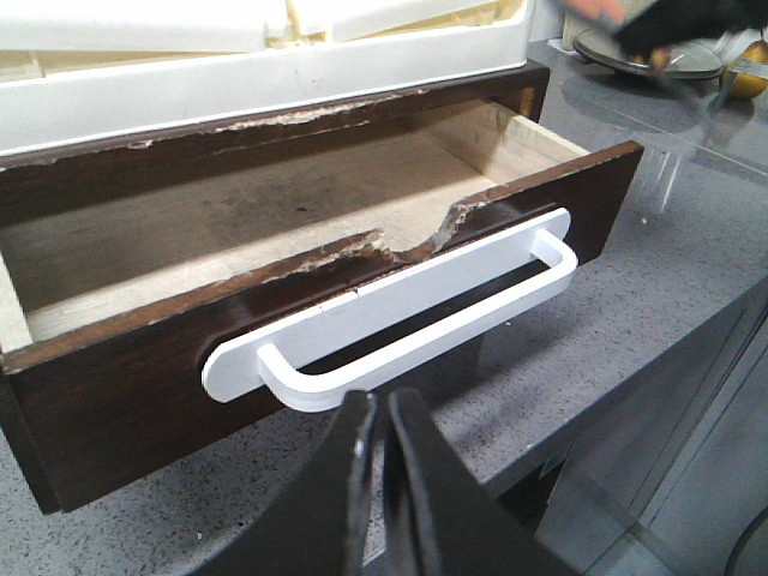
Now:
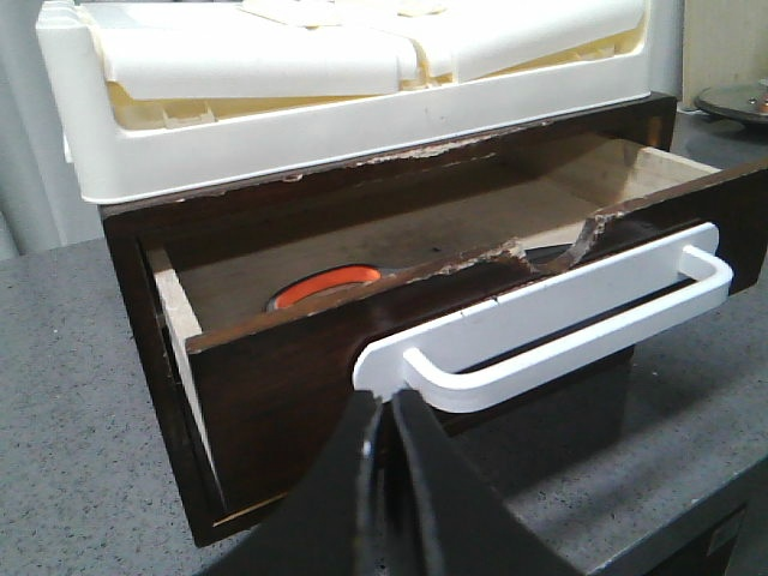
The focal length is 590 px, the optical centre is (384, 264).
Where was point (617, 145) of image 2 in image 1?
[491, 110]
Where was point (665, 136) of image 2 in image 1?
[536, 104]
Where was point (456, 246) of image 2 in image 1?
[328, 207]
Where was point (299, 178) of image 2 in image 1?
[148, 144]
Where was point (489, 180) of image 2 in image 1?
[367, 129]
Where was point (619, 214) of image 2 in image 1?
[481, 204]
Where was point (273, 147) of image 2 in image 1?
[115, 107]
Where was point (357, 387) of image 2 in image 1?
[207, 387]
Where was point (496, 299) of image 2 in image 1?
[356, 291]
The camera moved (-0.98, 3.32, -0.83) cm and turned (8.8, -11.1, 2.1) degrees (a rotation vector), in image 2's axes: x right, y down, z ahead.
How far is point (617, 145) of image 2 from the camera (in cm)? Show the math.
Same point in image 1: (491, 110)
Lens distortion: small
With the camera's turn undone = (491, 110) rotated by (-8.8, 11.1, -2.1) degrees = (606, 192)
Disparity in y = 192 - 145 = 47 px
Pixels from centre = 192 - 264 = -72 px
Depth = (focal length * move down - pixels from centre * move ahead) / disparity = (590 * 3.32 - (-72) * (-0.83)) / 47 = (1958.8 - 59.76) / 47 = 1899.04 / 47 = 40.4 cm
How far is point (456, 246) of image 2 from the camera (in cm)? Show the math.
Same point in image 1: (328, 207)
Lens distortion: small
With the camera's turn undone = (328, 207) rotated by (-8.8, 11.1, -2.1) degrees = (442, 298)
Disparity in y = 298 - 246 = 52 px
Pixels from centre = 298 - 264 = 34 px
Depth = (focal length * move down - pixels from centre * move ahead) / disparity = (590 * 3.32 - 34 * (-0.83)) / 52 = (1958.8 - (-28.22)) / 52 = 1987.02 / 52 = 38.2 cm
